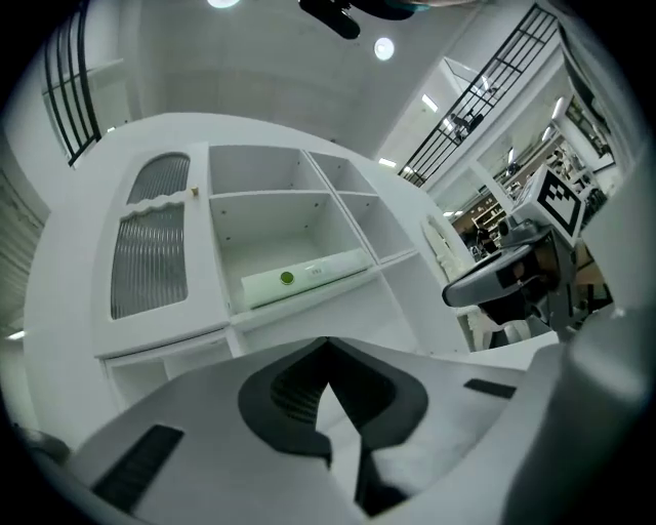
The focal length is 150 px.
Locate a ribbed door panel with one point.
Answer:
[150,252]

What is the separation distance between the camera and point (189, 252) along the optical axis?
24.1 cm

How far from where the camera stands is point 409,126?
3.588 meters

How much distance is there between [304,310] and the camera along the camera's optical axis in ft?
1.768

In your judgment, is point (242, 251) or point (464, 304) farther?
point (242, 251)

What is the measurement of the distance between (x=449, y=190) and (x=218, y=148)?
485.4 cm

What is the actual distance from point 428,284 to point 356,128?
18.075ft

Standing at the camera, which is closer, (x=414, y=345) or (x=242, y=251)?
(x=242, y=251)

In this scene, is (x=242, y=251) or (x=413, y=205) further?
(x=413, y=205)

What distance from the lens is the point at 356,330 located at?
0.587 meters

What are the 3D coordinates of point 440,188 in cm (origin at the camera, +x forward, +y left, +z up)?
(326.1, -290.4, 190.0)

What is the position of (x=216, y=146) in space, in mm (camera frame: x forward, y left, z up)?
(422, 413, 431)

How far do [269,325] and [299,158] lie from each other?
0.712 meters

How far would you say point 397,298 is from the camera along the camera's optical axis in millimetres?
746

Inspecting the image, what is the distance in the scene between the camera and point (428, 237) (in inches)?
47.82

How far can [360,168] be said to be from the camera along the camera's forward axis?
138.1 centimetres

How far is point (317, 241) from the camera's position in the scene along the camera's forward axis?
676mm

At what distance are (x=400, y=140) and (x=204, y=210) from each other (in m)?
6.063
